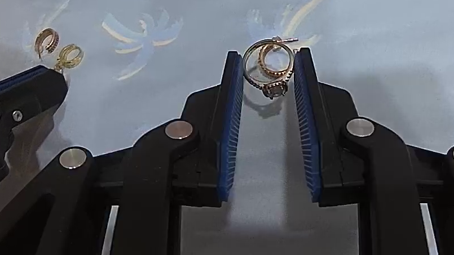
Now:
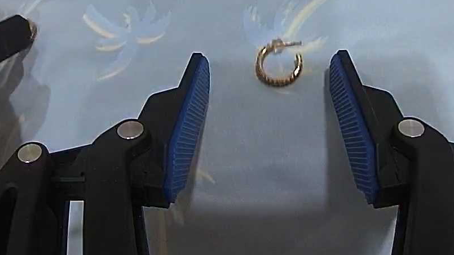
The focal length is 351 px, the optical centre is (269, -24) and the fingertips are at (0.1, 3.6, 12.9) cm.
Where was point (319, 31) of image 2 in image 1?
[314, 30]
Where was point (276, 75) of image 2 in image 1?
[276, 69]
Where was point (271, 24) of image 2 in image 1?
[272, 24]
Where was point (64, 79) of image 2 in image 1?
[85, 82]
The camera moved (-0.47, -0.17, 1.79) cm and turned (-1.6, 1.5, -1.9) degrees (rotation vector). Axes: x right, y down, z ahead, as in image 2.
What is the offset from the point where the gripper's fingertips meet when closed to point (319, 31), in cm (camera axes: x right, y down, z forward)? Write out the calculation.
Same point in image 1: (314, 30)
Lens distortion: small
With the camera's turn undone = (314, 30) rotated by (1.6, -1.5, 1.9) degrees = (303, 21)
Parallax in x = 303 - 319 = -16 px
Pixels from centre = 303 - 269 = 34 px
Depth = (focal length * move right - pixels from centre * move ahead) / parallax = (351 * (-0.47) - 34 * 1.79) / (-16) = (-164.97 - 60.86) / (-16) = -225.83 / (-16) = 14.1 cm
Right of the camera = (x - centre x) * depth / focal length = (319 - 269) * 14.1 / 351 = 2.0 cm
Down from the camera = (y - centre y) * depth / focal length = (31 - (-24)) * 14.1 / 351 = 2.2 cm
Offset = (right, down, depth) - fingertips = (2.0, 2.2, 14.1) - (0.1, 3.6, 12.9) = (1.9, -1.4, 1.2) cm
Would closing now pinch that exact spot? maybe
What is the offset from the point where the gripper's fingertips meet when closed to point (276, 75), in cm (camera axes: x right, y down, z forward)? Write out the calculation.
Same point in image 1: (276, 69)
Lens distortion: small
With the camera's turn undone = (276, 69) rotated by (1.6, -1.5, 1.9) degrees = (264, 59)
Parallax in y = 59 - 75 = -16 px
Pixels from centre = 59 - (-24) = 83 px
Depth = (focal length * move down - pixels from centre * move ahead) / parallax = (351 * (-0.17) - 83 * 1.79) / (-16) = (-59.67 - 148.57) / (-16) = -208.24 / (-16) = 13.0 cm
Right of the camera = (x - centre x) * depth / focal length = (276 - 269) * 13.0 / 351 = 0.3 cm
Down from the camera = (y - centre y) * depth / focal length = (75 - (-24)) * 13.0 / 351 = 3.7 cm
Offset = (right, down, depth) - fingertips = (0.3, 3.7, 13.0) - (0.1, 3.6, 12.9) = (0.2, 0.1, 0.1) cm
Would closing now pinch that exact spot? yes
